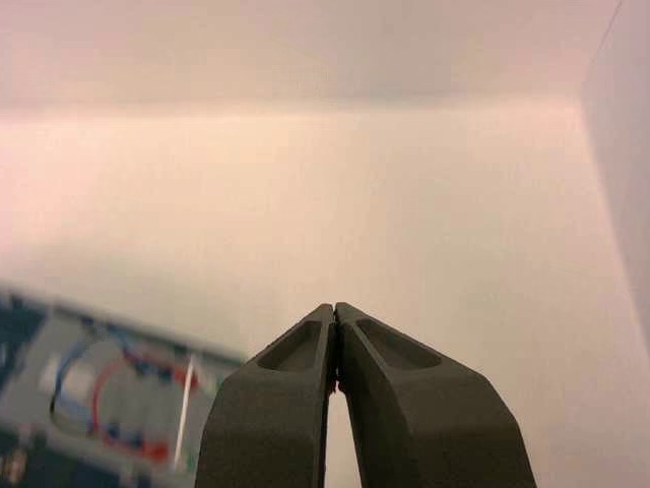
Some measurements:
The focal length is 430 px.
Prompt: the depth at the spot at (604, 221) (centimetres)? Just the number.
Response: 50.2

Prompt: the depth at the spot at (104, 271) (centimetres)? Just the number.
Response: 52.4

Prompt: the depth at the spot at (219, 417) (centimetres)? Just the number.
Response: 7.2

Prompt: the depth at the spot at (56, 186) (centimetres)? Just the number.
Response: 60.7

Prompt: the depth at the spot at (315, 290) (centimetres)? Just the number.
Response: 48.7

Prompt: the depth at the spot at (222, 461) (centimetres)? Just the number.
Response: 6.9

